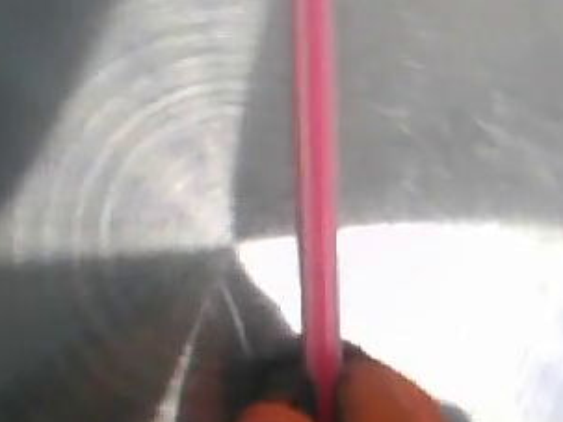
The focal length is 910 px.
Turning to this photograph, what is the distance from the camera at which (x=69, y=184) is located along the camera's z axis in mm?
115

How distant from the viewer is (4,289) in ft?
0.373

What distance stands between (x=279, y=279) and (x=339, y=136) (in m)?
0.021

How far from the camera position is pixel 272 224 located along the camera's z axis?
4.71 inches

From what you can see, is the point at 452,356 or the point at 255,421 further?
the point at 452,356

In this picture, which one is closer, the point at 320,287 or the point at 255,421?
the point at 255,421

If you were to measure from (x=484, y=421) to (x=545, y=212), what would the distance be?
30 mm

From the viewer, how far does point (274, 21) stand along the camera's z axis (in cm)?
12.0

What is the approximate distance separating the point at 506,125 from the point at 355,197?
24 millimetres

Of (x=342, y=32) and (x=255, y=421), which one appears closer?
(x=255, y=421)

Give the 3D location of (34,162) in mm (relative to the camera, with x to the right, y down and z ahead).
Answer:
(-30, -6, 114)

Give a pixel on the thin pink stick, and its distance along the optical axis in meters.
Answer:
(314, 69), 0.121 meters

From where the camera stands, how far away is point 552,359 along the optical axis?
12.8 cm

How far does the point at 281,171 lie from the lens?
0.120 meters

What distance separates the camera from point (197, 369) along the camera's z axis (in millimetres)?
118

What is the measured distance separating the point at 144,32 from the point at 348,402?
0.053 metres

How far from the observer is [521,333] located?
0.128m

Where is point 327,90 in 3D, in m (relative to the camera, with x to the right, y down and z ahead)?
(0.006, -0.016, 0.121)
